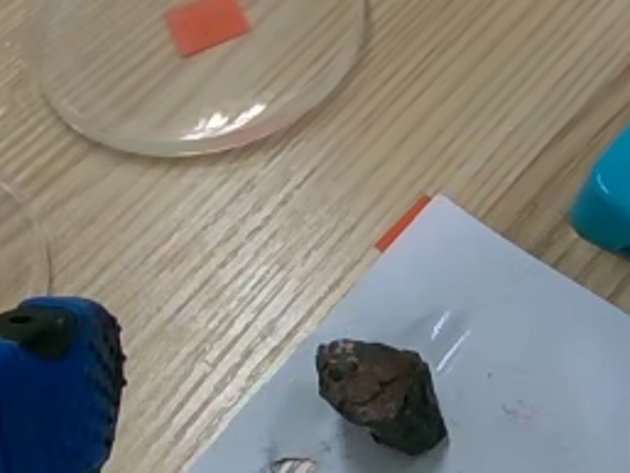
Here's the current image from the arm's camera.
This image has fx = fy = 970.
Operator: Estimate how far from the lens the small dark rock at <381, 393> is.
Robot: Approx. 18.1 centimetres.
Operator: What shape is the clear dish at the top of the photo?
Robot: The clear dish is round.
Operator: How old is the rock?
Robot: I can't tell the rock's age from a photo.
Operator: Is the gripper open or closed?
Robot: The gripper looks open, with its blue and teal tips far apart.
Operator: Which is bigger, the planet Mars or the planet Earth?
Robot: Earth is bigger, with a diameter nearly twice that of Mars.
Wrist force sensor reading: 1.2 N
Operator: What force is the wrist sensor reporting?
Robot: 1.2 N
